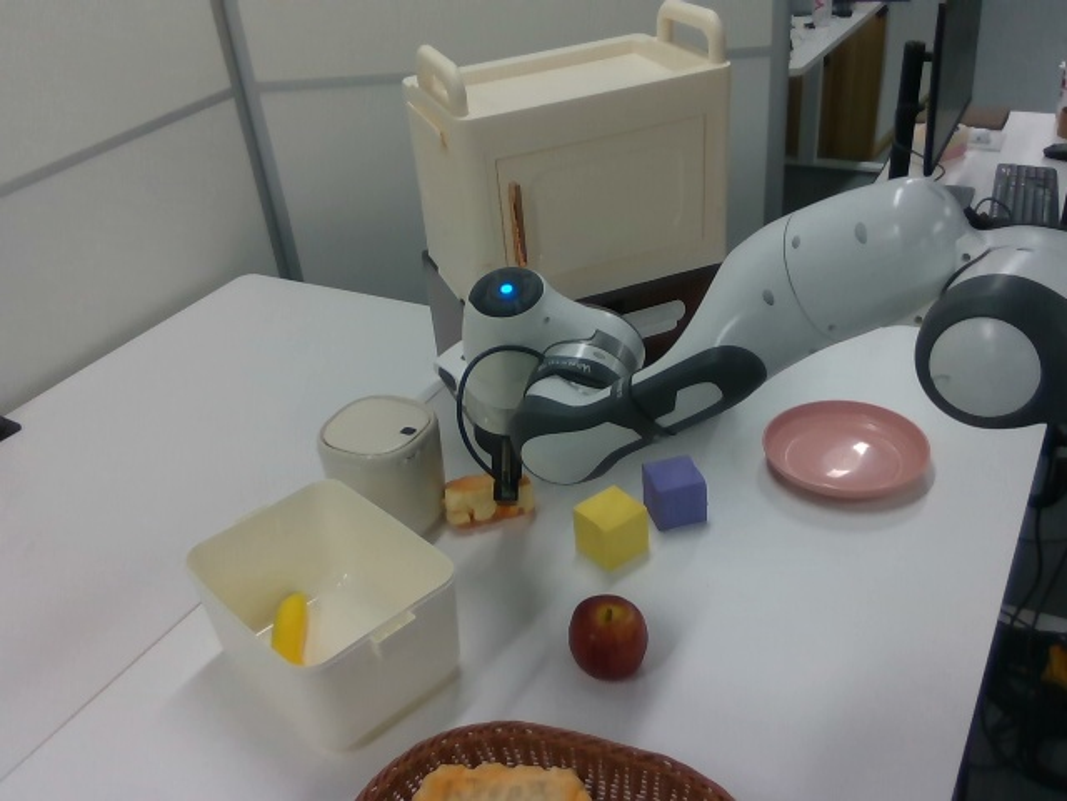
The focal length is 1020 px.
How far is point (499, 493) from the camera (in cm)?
111.9
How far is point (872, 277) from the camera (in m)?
0.737
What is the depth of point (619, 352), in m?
0.950
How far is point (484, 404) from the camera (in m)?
1.026
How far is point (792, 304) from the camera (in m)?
0.776
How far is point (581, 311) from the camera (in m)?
0.958
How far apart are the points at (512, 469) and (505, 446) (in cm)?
4.3
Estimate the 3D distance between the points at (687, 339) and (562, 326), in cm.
15.6
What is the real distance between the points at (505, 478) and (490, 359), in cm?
20.2
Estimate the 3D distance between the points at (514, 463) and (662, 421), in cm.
29.6
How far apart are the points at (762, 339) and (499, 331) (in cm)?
25.3
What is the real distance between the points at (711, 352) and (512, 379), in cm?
24.2
